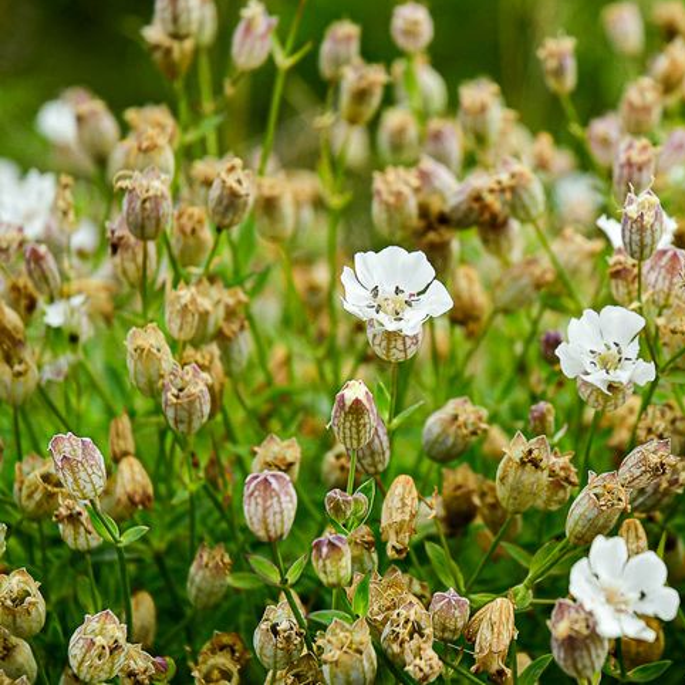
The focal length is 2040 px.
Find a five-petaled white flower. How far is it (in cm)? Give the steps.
Location: (394, 290)
Edges: (340, 276), (452, 306)
Size in the image = sqrt((452 - 340)^2 + (306 - 276)^2) = 116 px
Physical size ≈ 2.3 cm
Distance = focal length * physical size / size in the image = 2040 * 2.3 / 116 = 40.4 cm
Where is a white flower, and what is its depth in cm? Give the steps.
Location: (623, 589)
Edges: (581, 559), (670, 620)
Size in the image = sqrt((670 - 581)^2 + (620 - 559)^2) = 108 px
Physical size ≈ 1.9 cm
Distance = focal length * physical size / size in the image = 2040 * 1.9 / 108 = 35.9 cm
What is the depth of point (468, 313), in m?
0.477
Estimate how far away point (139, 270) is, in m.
0.447
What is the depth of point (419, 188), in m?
0.468
